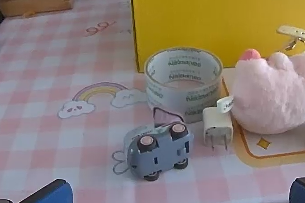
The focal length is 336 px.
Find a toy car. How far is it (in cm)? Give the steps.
Position in the image: (159, 152)
Edge pixels: (127, 164), (190, 139)
Size in the image = √((190 − 127)² + (164 − 139)²) = 68 px
Physical size ≈ 5.9 cm
Depth = focal length × physical size / size in the image = 336 × 5.9 / 68 = 29.2 cm
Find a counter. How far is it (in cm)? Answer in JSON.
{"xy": [37, 78], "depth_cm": 41.6}
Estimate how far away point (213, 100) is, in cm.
34.8
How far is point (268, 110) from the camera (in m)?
0.290
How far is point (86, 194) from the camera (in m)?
0.278
